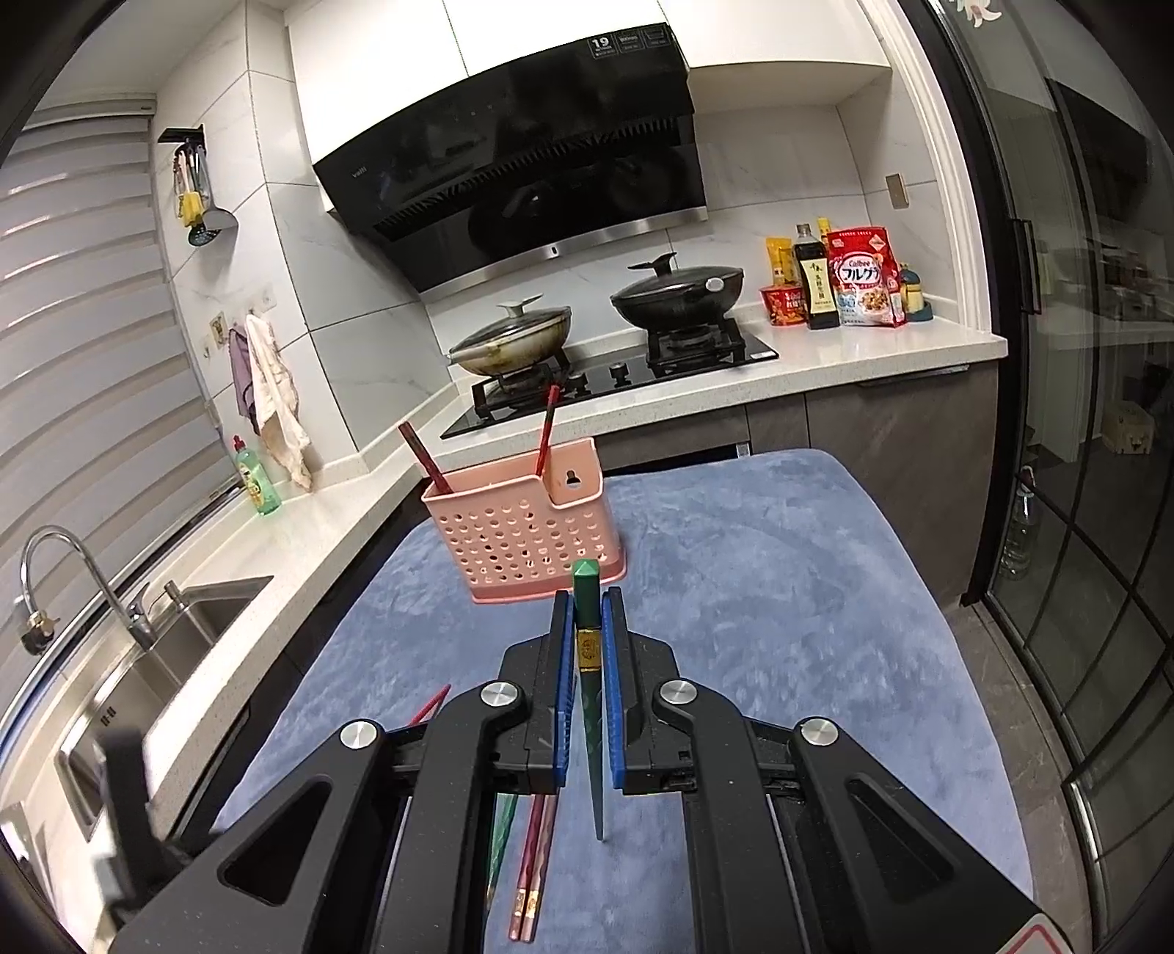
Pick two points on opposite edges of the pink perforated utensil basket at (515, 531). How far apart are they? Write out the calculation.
Actual span ~ 15.8 cm
Opposite edges: (506, 459), (541, 596)
Span in pixels = sqrt((541 - 506)**2 + (596 - 459)**2) = 141 px
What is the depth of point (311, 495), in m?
0.977
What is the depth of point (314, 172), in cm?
79.2
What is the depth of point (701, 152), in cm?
101.7
